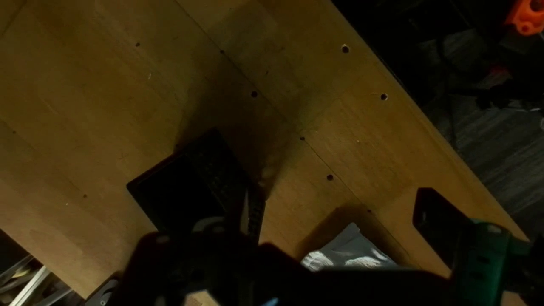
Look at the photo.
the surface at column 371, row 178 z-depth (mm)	443
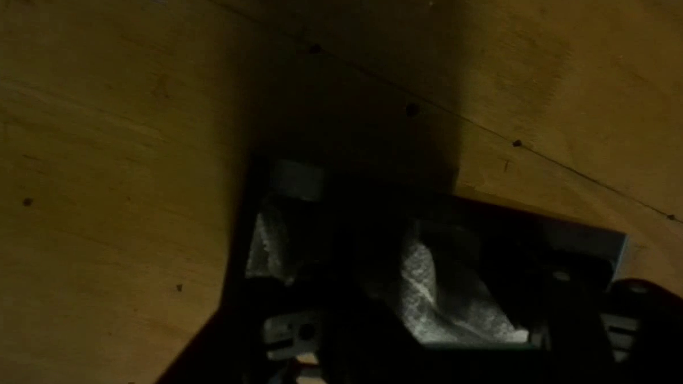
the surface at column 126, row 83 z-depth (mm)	228
